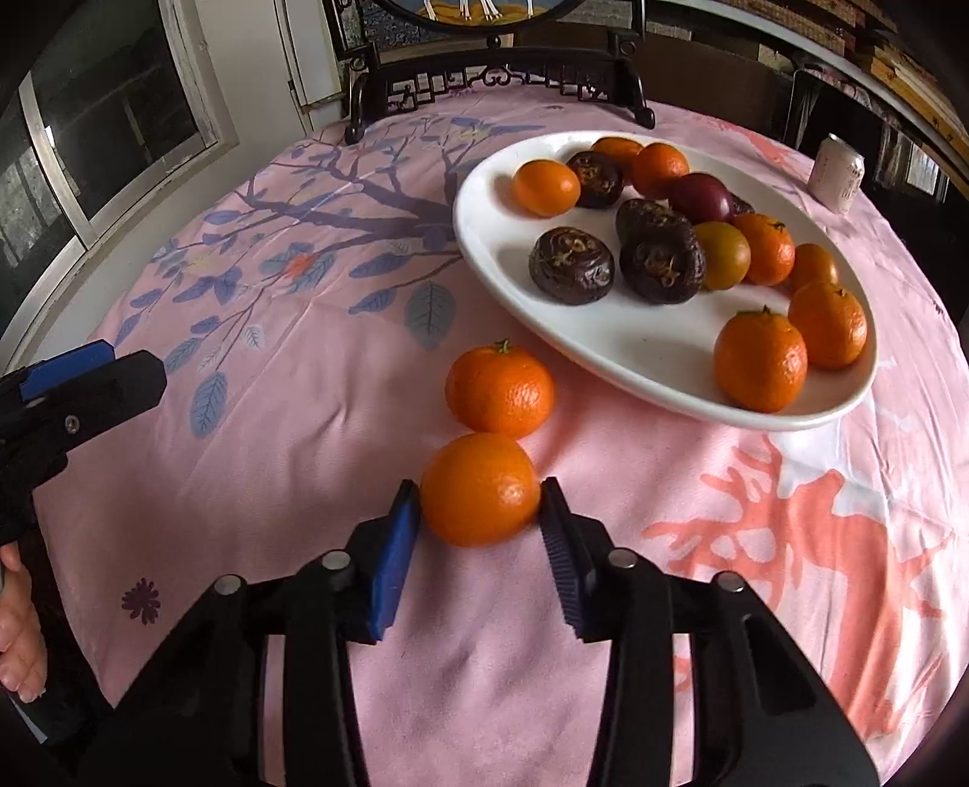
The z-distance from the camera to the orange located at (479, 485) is 10 centimetres.
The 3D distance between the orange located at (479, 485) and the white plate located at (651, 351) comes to 9 centimetres.
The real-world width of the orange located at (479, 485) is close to 3 centimetres.
